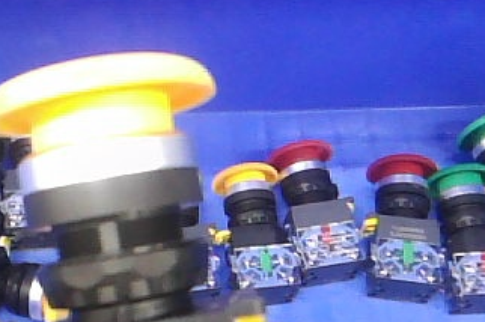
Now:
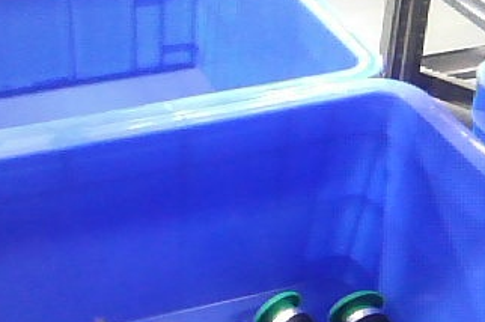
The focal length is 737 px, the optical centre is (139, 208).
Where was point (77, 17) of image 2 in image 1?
out of view
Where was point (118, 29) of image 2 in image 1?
out of view
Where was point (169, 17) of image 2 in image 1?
out of view
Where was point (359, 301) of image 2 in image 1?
out of view
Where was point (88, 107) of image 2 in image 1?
out of view
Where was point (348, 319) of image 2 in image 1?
out of view
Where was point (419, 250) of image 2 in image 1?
out of view
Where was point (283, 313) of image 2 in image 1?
out of view
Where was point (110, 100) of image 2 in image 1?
out of view
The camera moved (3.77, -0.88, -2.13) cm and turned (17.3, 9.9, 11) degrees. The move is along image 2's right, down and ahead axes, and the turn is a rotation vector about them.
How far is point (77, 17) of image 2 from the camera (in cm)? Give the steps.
Same point in image 1: out of view, so can't triangulate
Depth ~ 70.5 cm
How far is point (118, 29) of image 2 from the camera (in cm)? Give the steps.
Same point in image 1: out of view, so can't triangulate
Depth ~ 72.3 cm
